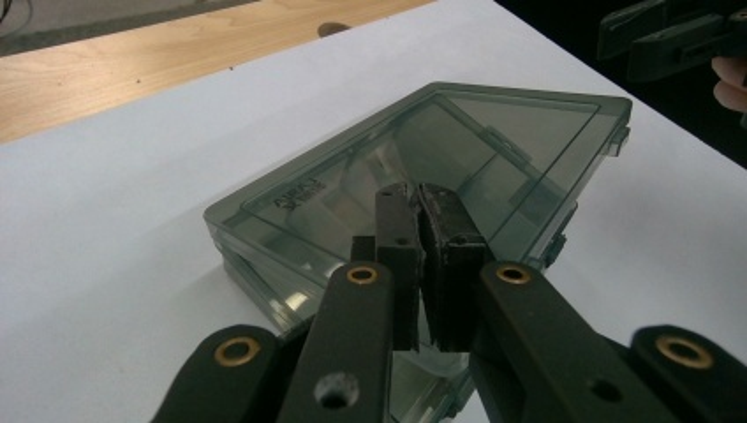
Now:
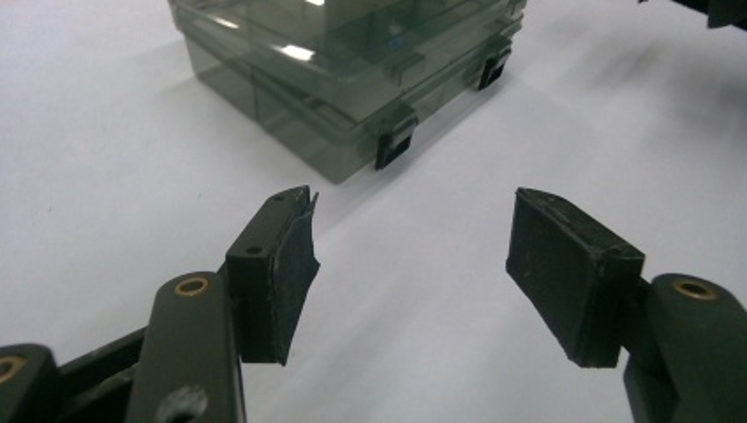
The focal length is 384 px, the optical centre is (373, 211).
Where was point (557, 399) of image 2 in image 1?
out of view
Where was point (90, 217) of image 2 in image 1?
out of view
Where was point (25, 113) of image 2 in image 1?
[24, 347]
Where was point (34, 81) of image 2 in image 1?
[35, 289]
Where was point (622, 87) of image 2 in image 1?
[656, 259]
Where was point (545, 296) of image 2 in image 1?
on the gripper
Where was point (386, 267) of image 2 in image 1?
out of view
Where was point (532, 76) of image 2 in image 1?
[573, 248]
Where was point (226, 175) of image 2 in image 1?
out of view
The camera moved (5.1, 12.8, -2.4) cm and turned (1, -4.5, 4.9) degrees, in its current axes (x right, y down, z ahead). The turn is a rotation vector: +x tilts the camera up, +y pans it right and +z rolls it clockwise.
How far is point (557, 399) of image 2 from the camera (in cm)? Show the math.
In image 1: out of view, so can't triangulate
Depth ≈ 15.7 cm
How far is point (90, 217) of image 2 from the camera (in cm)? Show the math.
In image 1: out of view, so can't triangulate
Depth ≈ 17.3 cm
